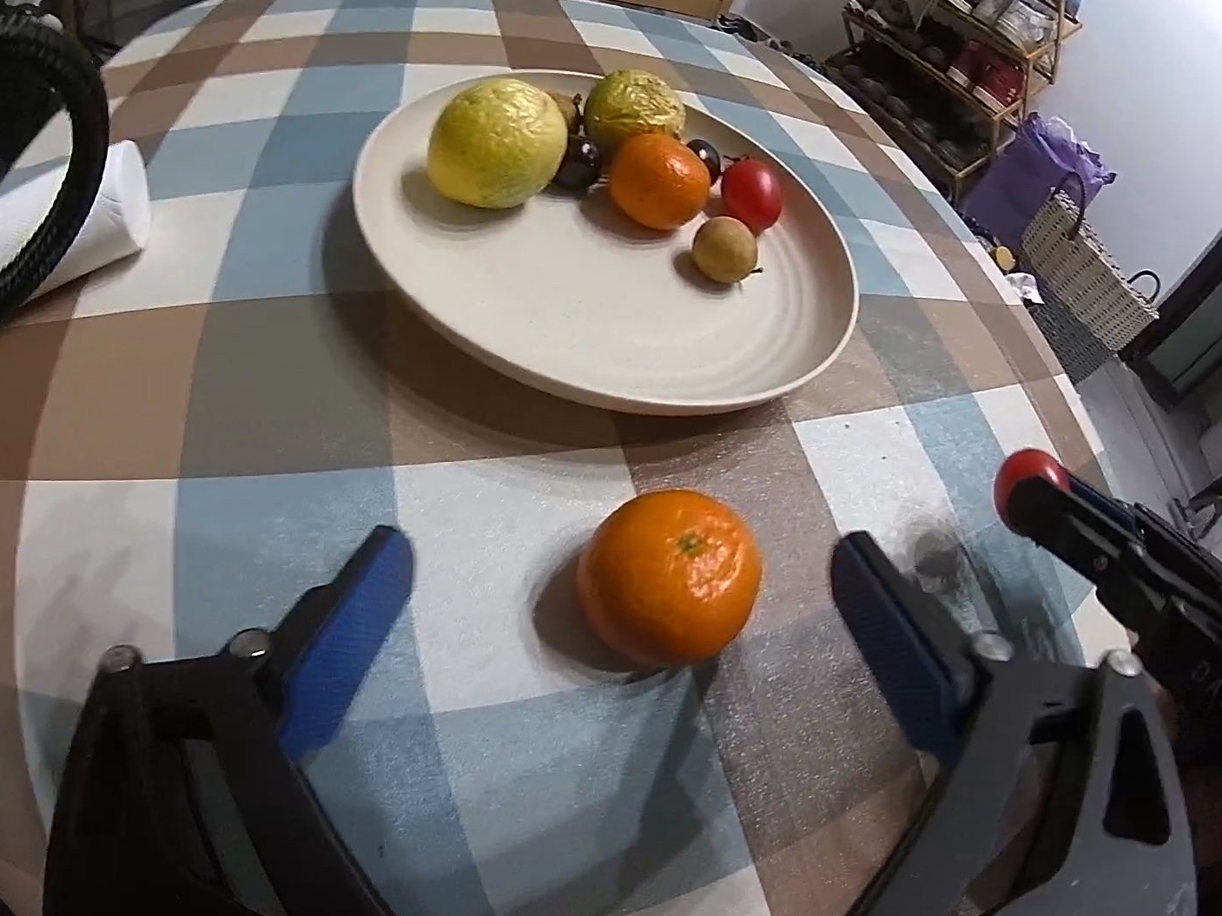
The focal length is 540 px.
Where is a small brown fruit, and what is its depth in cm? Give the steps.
Pixel: (723, 249)
Edge pixels: (700, 227), (748, 274)
Size in the image = √((748 - 700)² + (274 - 227)²) = 67 px
True size ≈ 2.6 cm
Distance = focal length · true size / size in the image = 540 · 2.6 / 67 = 21.0 cm
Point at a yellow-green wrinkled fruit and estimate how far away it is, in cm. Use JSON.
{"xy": [635, 108], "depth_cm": 20.7}
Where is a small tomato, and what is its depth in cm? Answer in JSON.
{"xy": [752, 193], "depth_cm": 22.5}
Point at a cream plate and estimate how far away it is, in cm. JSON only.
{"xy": [635, 332], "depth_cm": 18.3}
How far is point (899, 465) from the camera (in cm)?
18.9
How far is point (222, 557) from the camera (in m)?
0.10
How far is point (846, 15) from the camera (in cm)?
135.8
